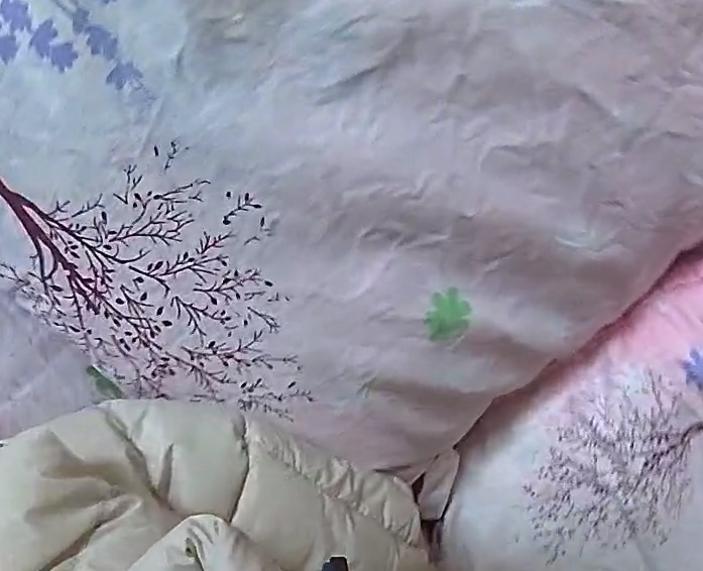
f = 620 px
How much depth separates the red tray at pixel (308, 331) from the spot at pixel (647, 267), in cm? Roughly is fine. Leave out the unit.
Not in view

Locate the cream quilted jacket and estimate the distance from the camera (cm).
(98, 536), 13 cm

